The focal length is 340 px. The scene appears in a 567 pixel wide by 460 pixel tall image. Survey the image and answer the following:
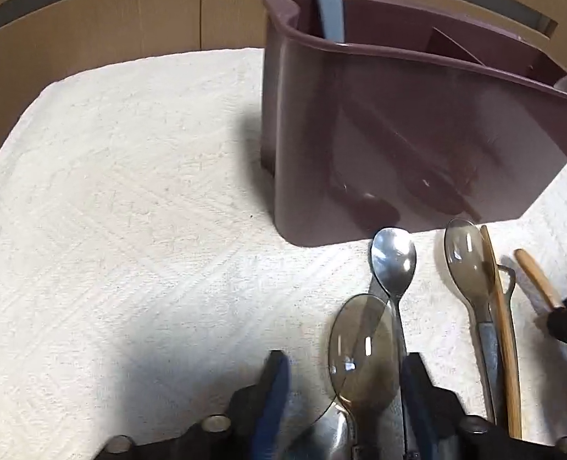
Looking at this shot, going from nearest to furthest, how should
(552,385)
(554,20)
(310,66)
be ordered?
(310,66), (552,385), (554,20)

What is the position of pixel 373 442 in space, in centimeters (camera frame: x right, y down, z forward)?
(3.1, 8.0, 10.6)

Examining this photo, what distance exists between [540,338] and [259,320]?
14.8cm

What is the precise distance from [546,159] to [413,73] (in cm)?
10.9

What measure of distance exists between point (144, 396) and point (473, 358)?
0.474 ft

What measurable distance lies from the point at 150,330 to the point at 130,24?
30.4cm

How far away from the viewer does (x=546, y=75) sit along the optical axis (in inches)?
5.95

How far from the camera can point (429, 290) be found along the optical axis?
0.151 m

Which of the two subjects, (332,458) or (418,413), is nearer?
(418,413)

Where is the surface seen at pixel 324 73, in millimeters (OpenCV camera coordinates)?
(10, -46, 92)

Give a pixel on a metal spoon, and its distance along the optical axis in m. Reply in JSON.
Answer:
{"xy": [393, 259], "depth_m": 0.156}

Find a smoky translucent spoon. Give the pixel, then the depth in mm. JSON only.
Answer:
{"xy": [362, 347], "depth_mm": 129}

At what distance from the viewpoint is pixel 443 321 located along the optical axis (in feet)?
0.462

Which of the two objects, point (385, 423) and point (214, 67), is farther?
point (214, 67)

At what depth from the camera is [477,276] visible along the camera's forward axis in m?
0.150

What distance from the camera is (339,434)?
0.342ft

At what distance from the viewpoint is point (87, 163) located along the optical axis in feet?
0.638

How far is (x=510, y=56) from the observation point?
0.518ft

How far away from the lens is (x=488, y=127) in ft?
0.377
